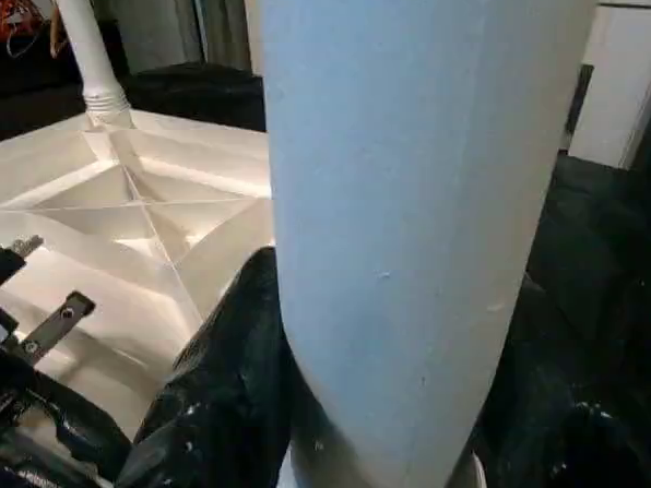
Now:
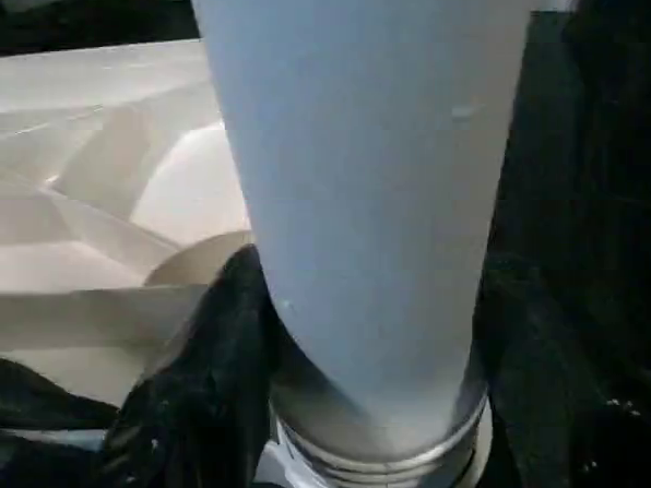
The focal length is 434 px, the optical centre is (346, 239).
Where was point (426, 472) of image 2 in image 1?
out of view
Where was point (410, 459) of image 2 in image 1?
out of view
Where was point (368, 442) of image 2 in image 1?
out of view
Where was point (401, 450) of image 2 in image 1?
out of view
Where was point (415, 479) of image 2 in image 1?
out of view
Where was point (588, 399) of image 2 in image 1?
on the gripper
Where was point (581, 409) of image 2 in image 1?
on the gripper
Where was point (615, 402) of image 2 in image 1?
on the gripper
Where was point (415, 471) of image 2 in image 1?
out of view
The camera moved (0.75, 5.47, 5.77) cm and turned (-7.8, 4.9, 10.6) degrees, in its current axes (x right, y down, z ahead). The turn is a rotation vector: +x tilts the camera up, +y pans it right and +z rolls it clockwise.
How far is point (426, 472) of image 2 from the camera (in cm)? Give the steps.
Same point in image 1: out of view, so can't triangulate
Depth ≈ 8.1 cm
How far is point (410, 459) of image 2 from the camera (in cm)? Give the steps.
Same point in image 1: out of view, so can't triangulate
Depth ≈ 7.9 cm
